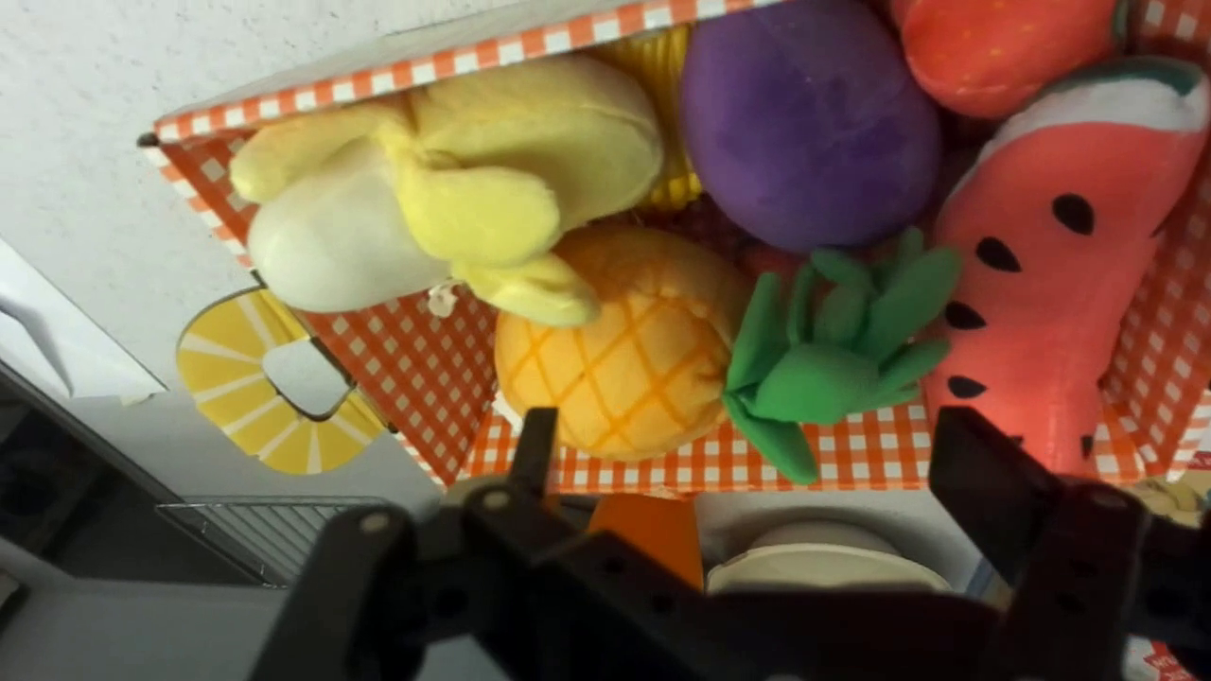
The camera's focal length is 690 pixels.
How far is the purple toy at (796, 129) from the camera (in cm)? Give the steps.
Physical size ≈ 6.8 cm
Edges: (687, 154), (930, 99)
Size in pixels = √((930 - 687)² + (154 - 99)²) = 249 px
Depth = focal length × physical size / size in pixels = 690 × 6.8 / 249 = 18.8 cm
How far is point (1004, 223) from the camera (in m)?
0.183
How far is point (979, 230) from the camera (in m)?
0.188
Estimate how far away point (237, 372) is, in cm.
22.1
